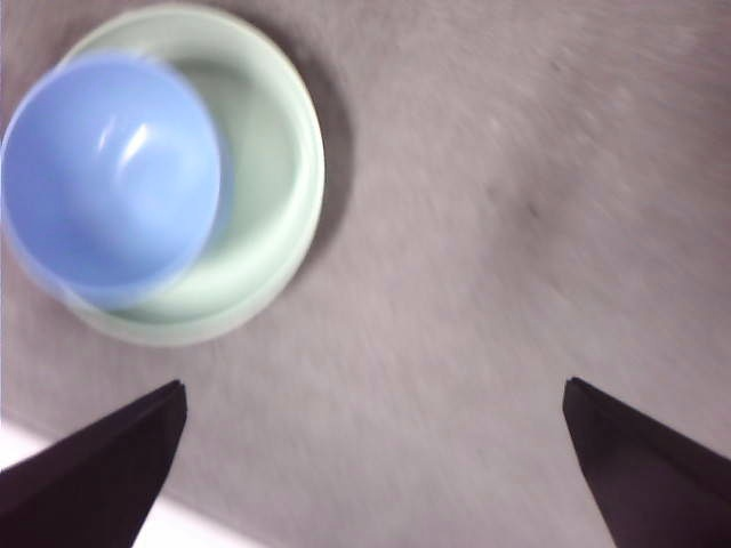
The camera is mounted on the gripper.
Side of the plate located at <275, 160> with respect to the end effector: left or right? Left
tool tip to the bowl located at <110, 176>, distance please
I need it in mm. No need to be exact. 276 millimeters
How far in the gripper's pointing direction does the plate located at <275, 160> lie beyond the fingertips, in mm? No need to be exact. 215 millimeters
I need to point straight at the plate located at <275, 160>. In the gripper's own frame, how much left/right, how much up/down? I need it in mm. Left: 61 millimeters, up: 22 millimeters
